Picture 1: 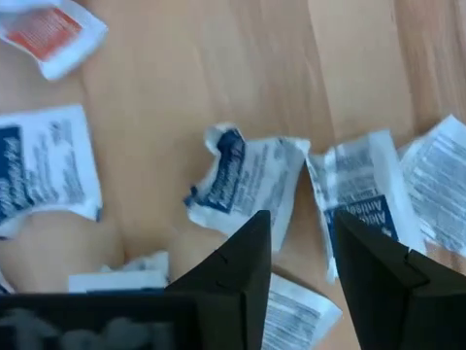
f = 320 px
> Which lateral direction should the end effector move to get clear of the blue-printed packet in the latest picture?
right
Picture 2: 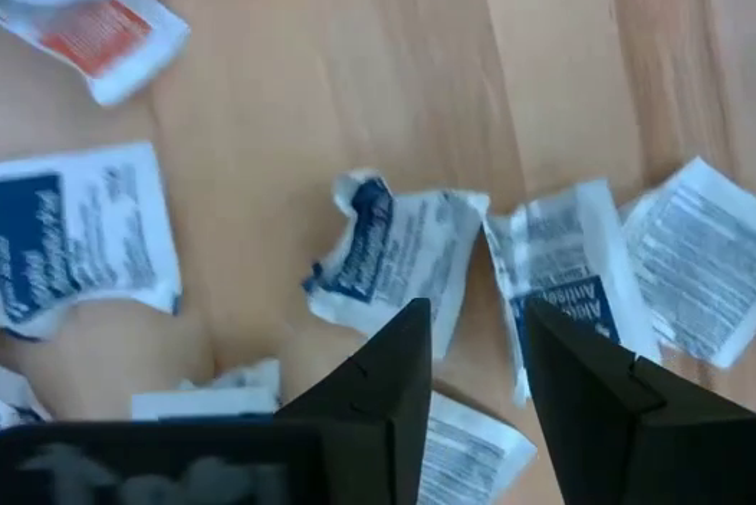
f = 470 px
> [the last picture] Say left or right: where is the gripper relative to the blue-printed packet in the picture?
right
